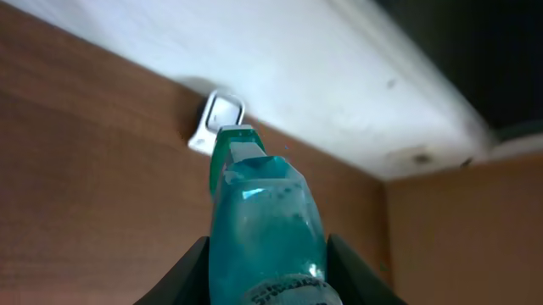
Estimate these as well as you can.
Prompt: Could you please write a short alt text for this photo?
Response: A shiny teal object sits between dark gripper fingers, with a blurry brown and white background behind it.

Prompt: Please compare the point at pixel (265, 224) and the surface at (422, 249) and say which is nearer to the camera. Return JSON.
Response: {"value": "point at pixel (265, 224)"}

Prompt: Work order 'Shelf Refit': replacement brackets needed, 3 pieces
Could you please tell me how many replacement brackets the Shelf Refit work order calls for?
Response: The work order calls for 3 pieces.

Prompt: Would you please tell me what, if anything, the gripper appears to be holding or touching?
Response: A shiny teal object

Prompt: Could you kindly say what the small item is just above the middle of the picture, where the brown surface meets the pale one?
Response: I'm not sure what it is, but it looks like a small white block with a rounded grey panel.

